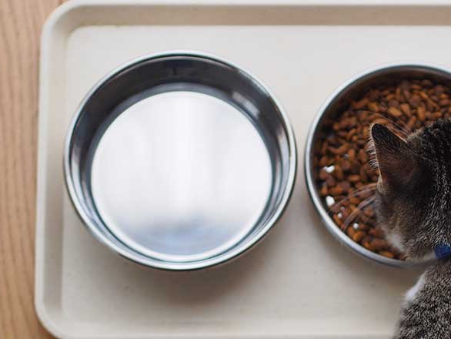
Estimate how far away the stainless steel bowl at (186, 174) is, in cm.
65.5
